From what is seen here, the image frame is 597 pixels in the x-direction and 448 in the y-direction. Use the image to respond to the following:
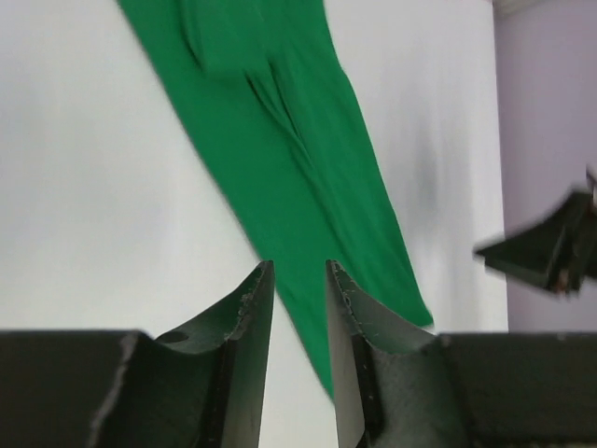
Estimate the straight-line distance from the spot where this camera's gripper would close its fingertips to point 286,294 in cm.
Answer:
23.6

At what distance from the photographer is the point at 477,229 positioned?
0.621 meters

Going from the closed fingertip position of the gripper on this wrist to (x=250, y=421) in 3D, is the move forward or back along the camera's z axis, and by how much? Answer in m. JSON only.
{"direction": "back", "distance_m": 0.067}

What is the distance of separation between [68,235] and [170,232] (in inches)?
2.87

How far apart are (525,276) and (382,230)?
6.59 inches

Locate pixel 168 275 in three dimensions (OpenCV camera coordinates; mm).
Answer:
(-113, 46, 303)

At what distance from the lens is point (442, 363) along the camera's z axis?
0.035 metres

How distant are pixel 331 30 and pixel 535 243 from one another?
1.084 ft

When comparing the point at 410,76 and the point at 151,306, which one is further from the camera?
the point at 410,76

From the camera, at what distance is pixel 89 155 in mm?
269

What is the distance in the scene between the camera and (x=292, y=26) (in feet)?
1.237

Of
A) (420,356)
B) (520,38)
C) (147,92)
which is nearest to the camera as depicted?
(420,356)

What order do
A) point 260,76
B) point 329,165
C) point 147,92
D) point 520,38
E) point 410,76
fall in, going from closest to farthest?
point 147,92, point 260,76, point 329,165, point 410,76, point 520,38

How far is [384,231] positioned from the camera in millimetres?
464

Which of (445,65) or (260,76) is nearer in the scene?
(260,76)

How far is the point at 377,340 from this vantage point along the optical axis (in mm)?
71

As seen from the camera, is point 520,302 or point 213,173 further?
point 520,302

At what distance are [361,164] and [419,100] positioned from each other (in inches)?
6.62

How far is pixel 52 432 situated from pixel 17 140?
28.4 cm

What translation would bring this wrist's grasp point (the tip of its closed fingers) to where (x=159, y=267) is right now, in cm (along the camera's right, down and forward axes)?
(-11.7, 2.0, 15.0)

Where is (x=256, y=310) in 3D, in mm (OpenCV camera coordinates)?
(-12, 23, 93)

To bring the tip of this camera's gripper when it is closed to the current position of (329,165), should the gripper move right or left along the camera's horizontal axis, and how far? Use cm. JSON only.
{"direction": "right", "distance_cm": 3.2}

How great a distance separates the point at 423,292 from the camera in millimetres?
527

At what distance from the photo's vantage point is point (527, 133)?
695mm

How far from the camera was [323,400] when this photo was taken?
0.408m

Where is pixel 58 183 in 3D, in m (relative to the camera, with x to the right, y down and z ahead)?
(-0.175, -0.027, 0.257)

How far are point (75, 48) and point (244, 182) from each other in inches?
6.52
